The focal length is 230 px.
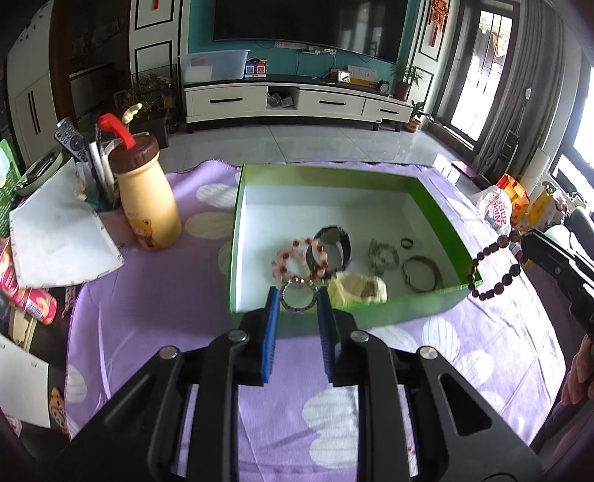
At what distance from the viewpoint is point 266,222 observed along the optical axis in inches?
12.51

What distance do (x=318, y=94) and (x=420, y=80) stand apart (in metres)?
1.353

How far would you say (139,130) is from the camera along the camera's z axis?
1.122 meters

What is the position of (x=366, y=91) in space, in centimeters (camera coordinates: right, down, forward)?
(60.2, -123.9, 161.6)

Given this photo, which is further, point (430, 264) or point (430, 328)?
point (430, 264)

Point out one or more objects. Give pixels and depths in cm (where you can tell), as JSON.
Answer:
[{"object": "green box", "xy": [440, 220], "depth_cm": 27.8}, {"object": "red-and-pink bead bracelet", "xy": [281, 259]}, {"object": "black watch", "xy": [334, 241], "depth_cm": 30.2}, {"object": "small jewelled ring bracelet", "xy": [299, 294]}]

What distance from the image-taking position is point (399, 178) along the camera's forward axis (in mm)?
328

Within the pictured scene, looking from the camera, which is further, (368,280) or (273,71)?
(273,71)

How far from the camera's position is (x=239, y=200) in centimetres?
24.1

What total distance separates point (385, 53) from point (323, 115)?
988mm

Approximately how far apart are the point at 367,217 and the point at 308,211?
0.313 feet

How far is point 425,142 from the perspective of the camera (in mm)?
2016

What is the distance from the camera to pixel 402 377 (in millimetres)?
64

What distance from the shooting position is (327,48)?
1.452 meters

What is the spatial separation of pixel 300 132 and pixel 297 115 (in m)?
0.152

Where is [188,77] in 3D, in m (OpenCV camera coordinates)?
(-0.739, -1.077, 1.152)

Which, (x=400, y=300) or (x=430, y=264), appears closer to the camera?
(x=400, y=300)

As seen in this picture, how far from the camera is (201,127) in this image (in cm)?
150.5
